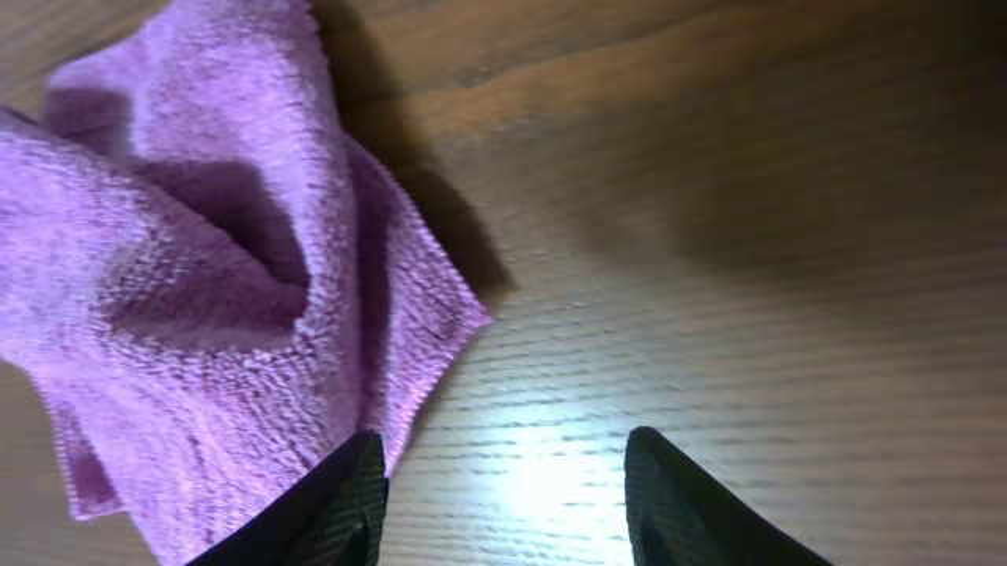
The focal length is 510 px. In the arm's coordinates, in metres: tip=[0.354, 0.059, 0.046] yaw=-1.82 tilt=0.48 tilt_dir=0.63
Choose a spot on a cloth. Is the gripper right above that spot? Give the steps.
Cloth: at (243, 313)
Spot straight below the gripper: (575, 375)
Gap right in the image: about -0.094 m
Gap up in the image: about 0.016 m
Image right, in the arm's axes = (cos(yaw), sin(yaw)) = (cos(-1.82), sin(-1.82)) = (-0.247, -0.969)
Image up, in the arm's axes = (-sin(yaw), cos(yaw)) = (0.969, -0.247)
Move = gap right * image right + gap up * image up = -0.094 * (-0.247, -0.969) + 0.016 * (0.969, -0.247) = (0.039, 0.087) m
Target = tip + move = (0.354, 0.059) + (0.039, 0.087) = (0.393, 0.146) m
Distance to move = sqrt(0.039^2 + 0.087^2) = 0.095 m
Lined up (within 0.02 m)? 0.095 >= 0.02, so no
